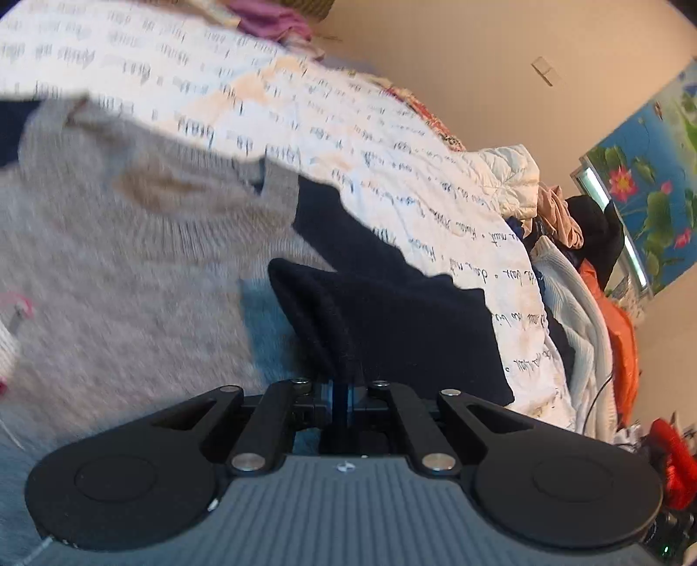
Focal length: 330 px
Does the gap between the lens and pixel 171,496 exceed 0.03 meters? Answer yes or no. Yes.
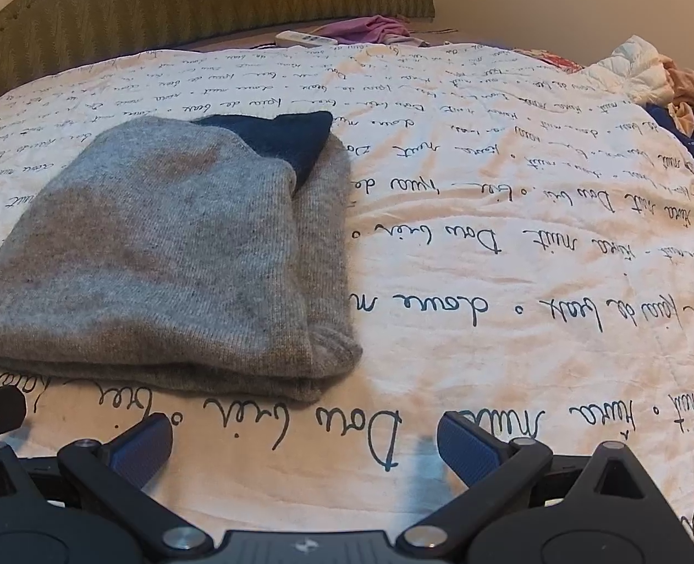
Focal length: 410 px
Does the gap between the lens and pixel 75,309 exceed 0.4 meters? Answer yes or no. No.
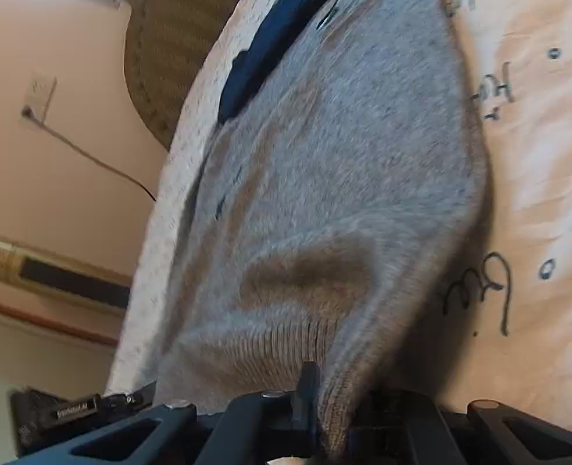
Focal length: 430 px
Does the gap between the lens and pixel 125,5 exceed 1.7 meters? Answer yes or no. No.
